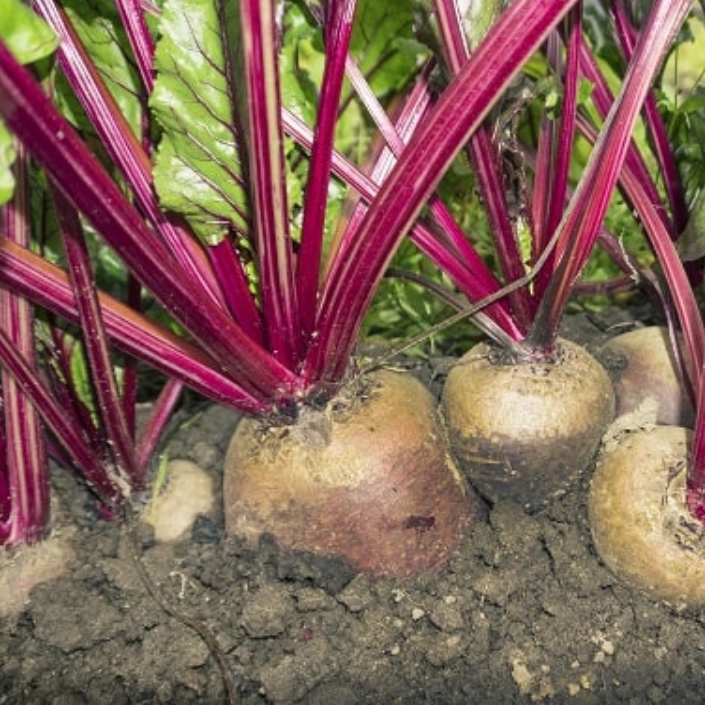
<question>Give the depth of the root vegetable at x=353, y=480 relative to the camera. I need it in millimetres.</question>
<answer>454 millimetres</answer>
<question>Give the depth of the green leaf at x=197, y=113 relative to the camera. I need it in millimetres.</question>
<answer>428 millimetres</answer>
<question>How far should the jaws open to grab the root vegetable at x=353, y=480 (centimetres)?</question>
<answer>9.4 centimetres</answer>
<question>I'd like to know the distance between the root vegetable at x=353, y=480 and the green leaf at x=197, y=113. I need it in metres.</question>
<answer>0.150 metres</answer>
